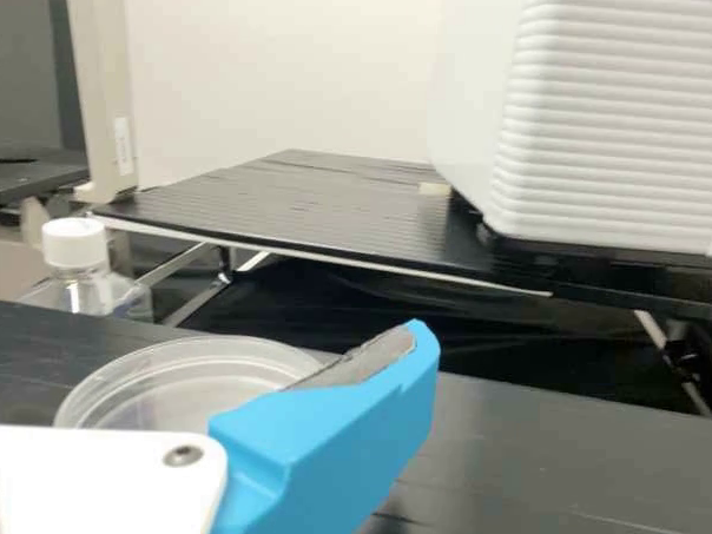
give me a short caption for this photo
blue gripper finger beside a clear dish
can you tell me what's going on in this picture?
a blue and white gripper is reaching over a dark tabletop with a clear round dish on it, with a capped bottle, another black table and a big white ribbed object behind.
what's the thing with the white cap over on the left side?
a clear bottle
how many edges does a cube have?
12
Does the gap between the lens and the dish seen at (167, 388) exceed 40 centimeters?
No.
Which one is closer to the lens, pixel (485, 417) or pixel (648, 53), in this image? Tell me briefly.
Of pixel (648, 53) and pixel (485, 417), the one nearer the lens is pixel (485, 417).
